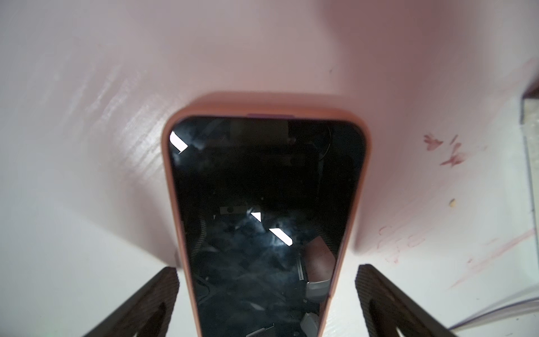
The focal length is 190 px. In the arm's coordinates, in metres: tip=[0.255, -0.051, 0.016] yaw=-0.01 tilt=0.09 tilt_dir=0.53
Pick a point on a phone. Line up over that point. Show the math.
Phone: at (264, 170)
Spot straight below the gripper: (267, 269)
Error right in the picture ≈ -0.001 m
Error up in the picture ≈ 0.052 m
Picture right, in the arm's axes = (cos(yaw), sin(yaw)) = (cos(-0.01), sin(-0.01)) = (1.000, -0.010)
Picture up, in the arm's axes = (-sin(yaw), cos(yaw)) = (0.010, 1.000)
Move = error right · picture right + error up · picture up = -0.001 · (1.000, -0.010) + 0.052 · (0.010, 1.000) = (0.000, 0.052) m
Goal = tip + move = (0.255, -0.051) + (0.000, 0.052) = (0.255, 0.001) m
Length of the move = √(0.000² + 0.052²) = 0.052 m
Already lined up (within 0.02 m)? 0.052 ≥ 0.02, so no
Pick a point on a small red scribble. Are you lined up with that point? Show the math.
Small red scribble: at (431, 141)
Spot straight below the gripper: (267, 269)
Error right in the picture ≈ 0.070 m
Error up in the picture ≈ 0.062 m
Picture right, in the arm's axes = (cos(yaw), sin(yaw)) = (cos(-0.01), sin(-0.01)) = (1.000, -0.010)
Picture up, in the arm's axes = (-sin(yaw), cos(yaw)) = (0.010, 1.000)
Move = error right · picture right + error up · picture up = 0.070 · (1.000, -0.010) + 0.062 · (0.010, 1.000) = (0.071, 0.061) m
Goal = tip + move = (0.255, -0.051) + (0.071, 0.061) = (0.326, 0.010) m
Length of the move = √(0.071² + 0.061²) = 0.094 m
Lined up (within 0.02 m)? 0.094 ≥ 0.02, so no
